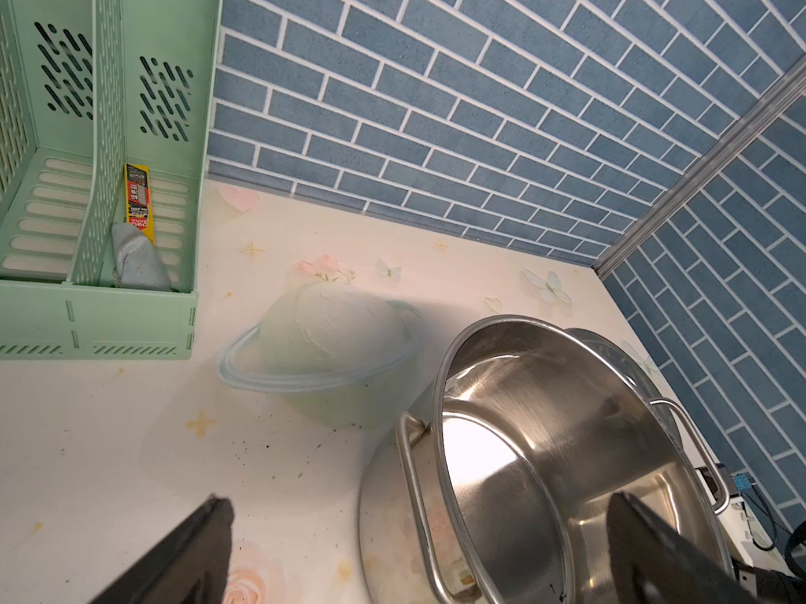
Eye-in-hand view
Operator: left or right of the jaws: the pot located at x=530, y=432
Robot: Right!
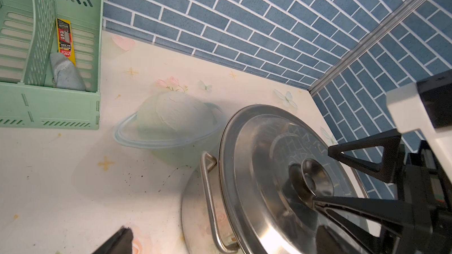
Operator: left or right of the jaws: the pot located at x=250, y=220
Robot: Right!
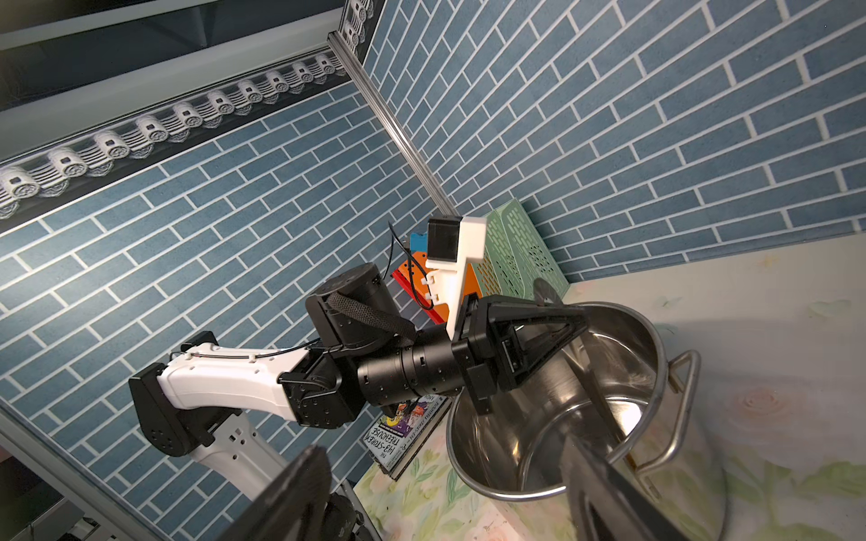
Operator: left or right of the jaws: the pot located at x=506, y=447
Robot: Right!
